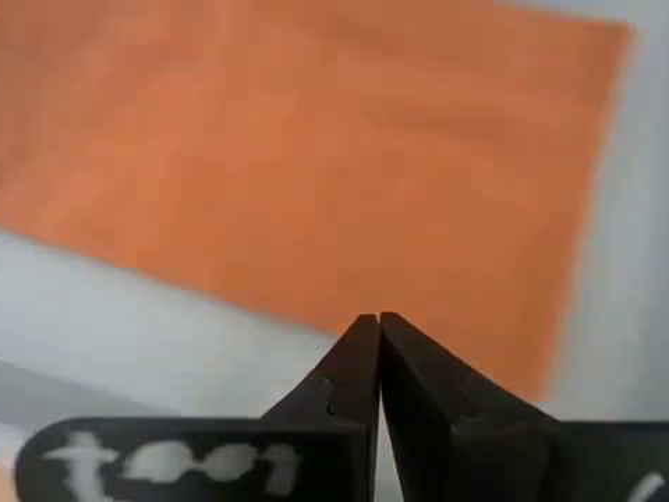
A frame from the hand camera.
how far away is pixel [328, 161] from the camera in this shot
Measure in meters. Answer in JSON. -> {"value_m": 0.155}
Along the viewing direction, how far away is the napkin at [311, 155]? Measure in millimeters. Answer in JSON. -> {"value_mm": 156}
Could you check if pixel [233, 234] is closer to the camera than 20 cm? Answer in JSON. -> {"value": true}
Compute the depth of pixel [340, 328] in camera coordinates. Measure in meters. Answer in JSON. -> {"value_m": 0.141}
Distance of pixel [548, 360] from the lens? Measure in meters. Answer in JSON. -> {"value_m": 0.132}
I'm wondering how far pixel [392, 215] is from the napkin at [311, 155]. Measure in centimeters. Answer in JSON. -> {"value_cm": 3.5}
